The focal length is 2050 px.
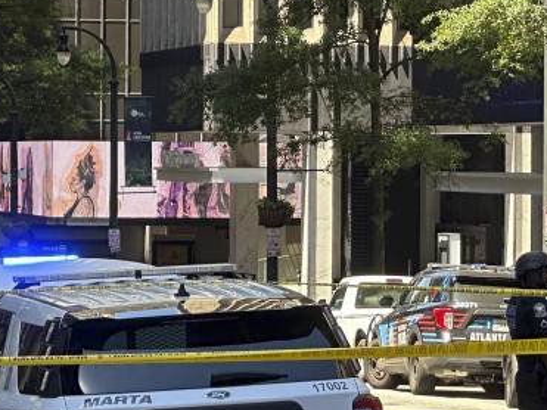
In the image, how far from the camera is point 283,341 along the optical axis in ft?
32.3

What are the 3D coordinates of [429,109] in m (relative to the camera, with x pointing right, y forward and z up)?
(3.29, 43.08, 2.00)

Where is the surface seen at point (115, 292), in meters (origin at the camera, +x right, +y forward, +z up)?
(-0.79, 10.26, -0.44)

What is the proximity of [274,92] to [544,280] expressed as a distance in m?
26.4

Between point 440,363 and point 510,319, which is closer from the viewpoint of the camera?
point 510,319

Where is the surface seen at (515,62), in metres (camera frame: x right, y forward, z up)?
(3.95, 33.49, 2.33)

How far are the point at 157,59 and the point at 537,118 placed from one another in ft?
92.8

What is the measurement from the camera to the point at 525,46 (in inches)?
1146

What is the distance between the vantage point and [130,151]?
5252 centimetres

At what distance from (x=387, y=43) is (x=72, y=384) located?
5036cm

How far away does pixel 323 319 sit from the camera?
995 centimetres

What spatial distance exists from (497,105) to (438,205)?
455 inches

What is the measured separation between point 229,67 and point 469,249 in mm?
18284

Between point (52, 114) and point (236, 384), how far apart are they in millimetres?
60781

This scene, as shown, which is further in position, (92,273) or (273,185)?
(273,185)

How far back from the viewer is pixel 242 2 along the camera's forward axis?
67814 mm

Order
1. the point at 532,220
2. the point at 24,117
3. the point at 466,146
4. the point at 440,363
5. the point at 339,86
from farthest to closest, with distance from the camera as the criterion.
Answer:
the point at 24,117
the point at 466,146
the point at 532,220
the point at 339,86
the point at 440,363

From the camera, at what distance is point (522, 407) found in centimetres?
1475

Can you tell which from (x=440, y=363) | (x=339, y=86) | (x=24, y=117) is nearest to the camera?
(x=440, y=363)

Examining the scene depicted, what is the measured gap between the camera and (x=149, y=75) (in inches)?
2989

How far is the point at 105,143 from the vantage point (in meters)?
71.5

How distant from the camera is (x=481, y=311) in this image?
1059 inches
